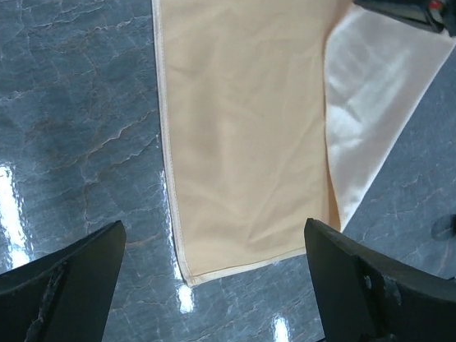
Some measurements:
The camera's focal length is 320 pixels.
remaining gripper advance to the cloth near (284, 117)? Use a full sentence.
Only counting the approach direction, the cloth is forward of the fingertip plane by 19.9 centimetres.
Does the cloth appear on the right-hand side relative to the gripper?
Yes
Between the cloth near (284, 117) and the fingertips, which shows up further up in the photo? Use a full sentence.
In the photo, the cloth near (284, 117) appears further up.
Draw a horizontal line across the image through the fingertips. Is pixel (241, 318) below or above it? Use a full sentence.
In the image, pixel (241, 318) is below the fingertips.
